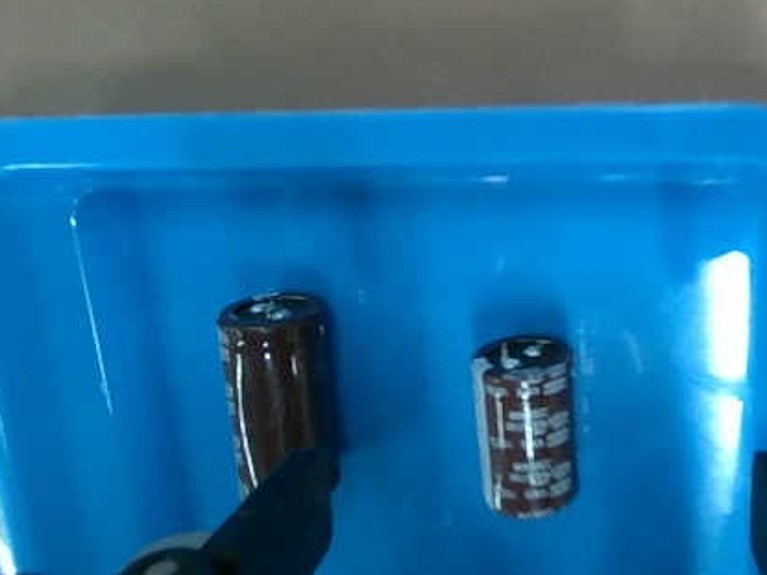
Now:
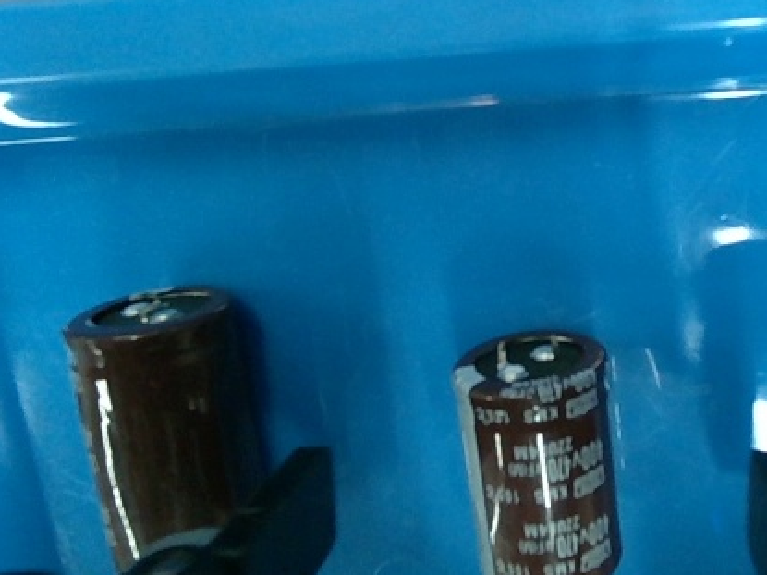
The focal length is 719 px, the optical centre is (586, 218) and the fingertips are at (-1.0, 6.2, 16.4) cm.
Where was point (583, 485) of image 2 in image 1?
[553, 439]
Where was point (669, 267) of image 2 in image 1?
[622, 295]
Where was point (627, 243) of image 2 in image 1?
[593, 278]
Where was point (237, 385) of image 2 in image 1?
[322, 363]
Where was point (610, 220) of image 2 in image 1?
[582, 262]
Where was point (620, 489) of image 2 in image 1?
[579, 443]
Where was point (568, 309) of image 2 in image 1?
[550, 320]
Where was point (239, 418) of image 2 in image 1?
[322, 383]
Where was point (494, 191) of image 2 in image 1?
[503, 239]
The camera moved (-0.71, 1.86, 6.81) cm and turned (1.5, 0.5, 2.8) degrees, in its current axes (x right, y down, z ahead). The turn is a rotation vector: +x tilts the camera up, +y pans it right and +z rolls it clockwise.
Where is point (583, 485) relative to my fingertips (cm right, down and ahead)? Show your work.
In image 1: (553, 439)
Lens distortion: small
With the camera's turn undone = (553, 439) rotated by (-1.5, -0.5, -2.8) degrees = (558, 461)
Shift in x = 558 − 583 = -25 px
Pixels from centre = 558 − 586 = -28 px
Depth = (focal length × move right − pixels from centre × move ahead) ÷ shift = (719 × (-0.71) − (-28) × 6.81) ÷ (-25) = (-510.49 − (-190.68)) ÷ (-25) = -319.81 ÷ (-25) = 12.8 cm
Right of the camera = (x − centre x) × depth ÷ focal length = (583 − 586) × 12.8 ÷ 719 = -0.1 cm
Down from the camera = (y − centre y) × depth ÷ focal length = (485 − 218) × 12.8 ÷ 719 = 4.8 cm
From the fingertips = (right, down, depth) − fingertips = (-0.1, 4.8, 12.8) − (-1.0, 6.2, 16.4) = (0.9, -1.4, -3.6) cm
If I closed now, would that point be between the fingertips? maybe
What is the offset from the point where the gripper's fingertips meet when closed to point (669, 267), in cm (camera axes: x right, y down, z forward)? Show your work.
In image 1: (622, 295)
Lens distortion: small
With the camera's turn undone = (622, 295) rotated by (-1.5, -0.5, -2.8) degrees = (620, 312)
Shift in x = 620 − 669 = -49 px
Pixels from centre = 620 − 586 = 34 px
Depth = (focal length × move right − pixels from centre × move ahead) ÷ shift = (719 × (-0.71) − 34 × 6.81) ÷ (-49) = (-510.49 − 231.54) ÷ (-49) = -742.03 ÷ (-49) = 15.1 cm
Right of the camera = (x − centre x) × depth ÷ focal length = (669 − 586) × 15.1 ÷ 719 = 1.7 cm
Down from the camera = (y − centre y) × depth ÷ focal length = (267 − 218) × 15.1 ÷ 719 = 1.0 cm
From the fingertips = (right, down, depth) − fingertips = (1.7, 1.0, 15.1) − (-1.0, 6.2, 16.4) = (2.7, -5.2, -1.3) cm
If I closed now, would that point be between the fingertips? no
